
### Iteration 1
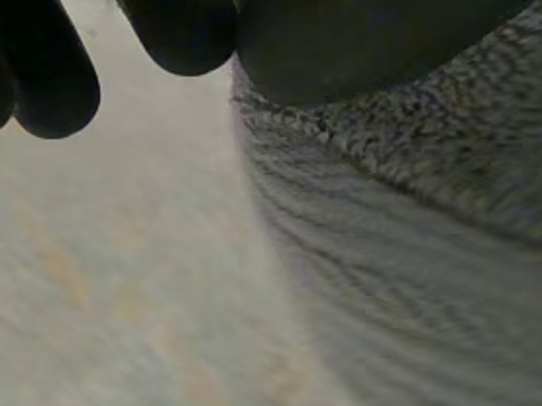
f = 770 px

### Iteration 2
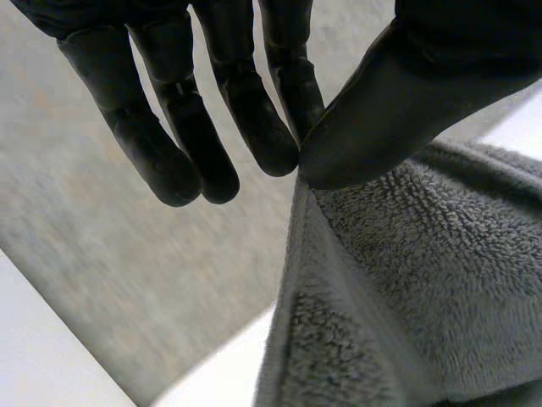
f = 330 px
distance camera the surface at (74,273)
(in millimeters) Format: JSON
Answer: {"value_mm": 631}
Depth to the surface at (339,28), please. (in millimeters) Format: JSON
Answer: {"value_mm": 707}
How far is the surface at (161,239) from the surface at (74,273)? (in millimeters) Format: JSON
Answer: {"value_mm": 174}
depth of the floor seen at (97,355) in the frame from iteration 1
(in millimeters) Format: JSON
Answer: {"value_mm": 622}
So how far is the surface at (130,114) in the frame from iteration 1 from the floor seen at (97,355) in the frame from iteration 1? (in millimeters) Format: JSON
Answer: {"value_mm": 206}
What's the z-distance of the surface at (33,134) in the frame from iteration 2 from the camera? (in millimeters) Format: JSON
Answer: {"value_mm": 616}
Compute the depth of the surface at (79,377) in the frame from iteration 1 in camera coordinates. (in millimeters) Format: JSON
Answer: {"value_mm": 620}
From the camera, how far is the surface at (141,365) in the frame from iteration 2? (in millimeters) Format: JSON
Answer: {"value_mm": 655}
